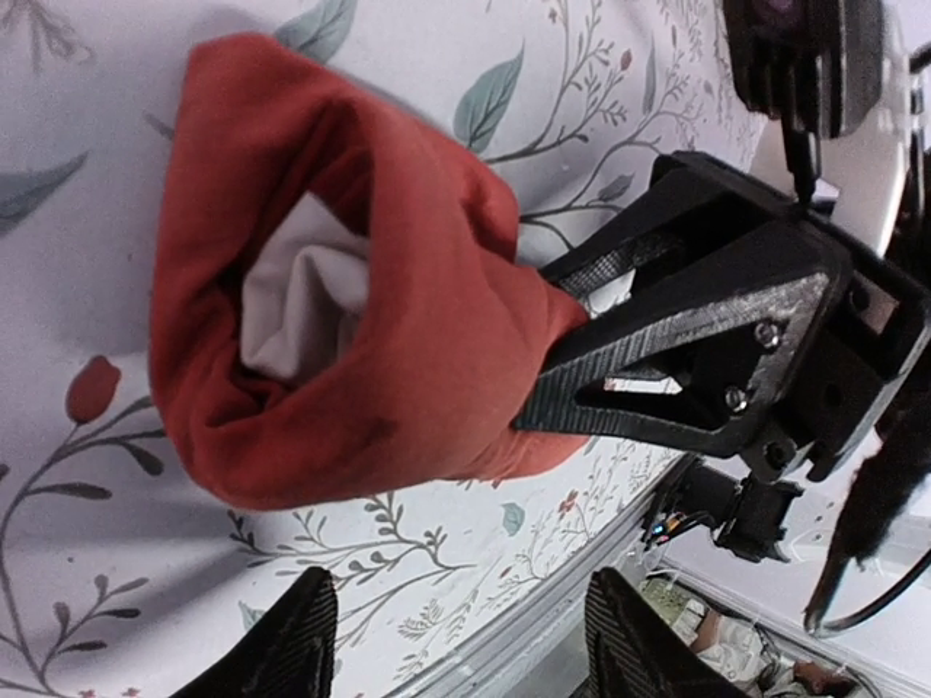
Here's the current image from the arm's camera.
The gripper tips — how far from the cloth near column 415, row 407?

6.3 cm

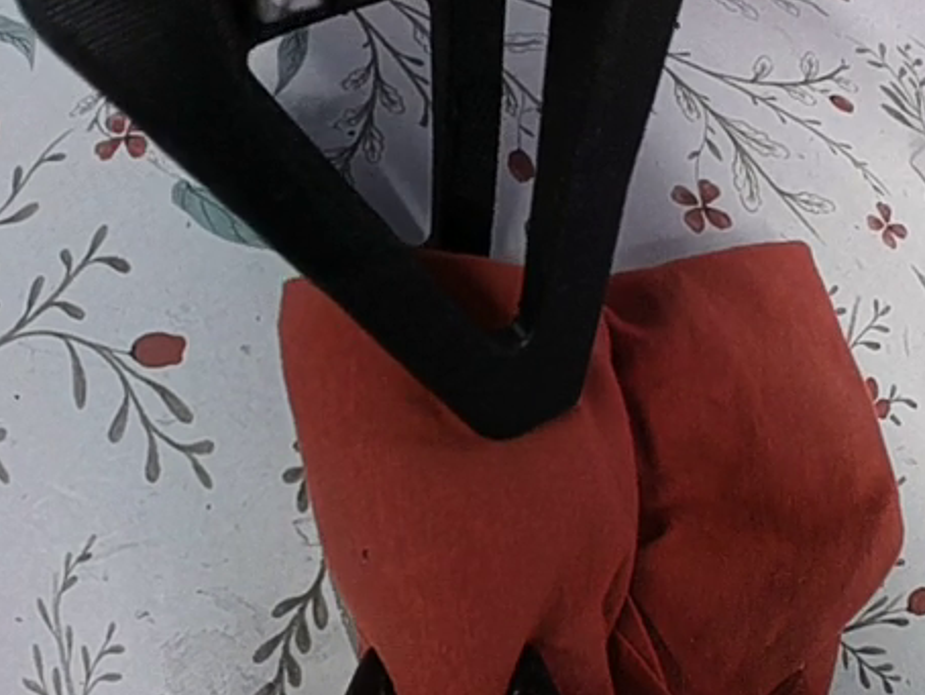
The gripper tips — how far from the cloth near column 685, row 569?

4.6 cm

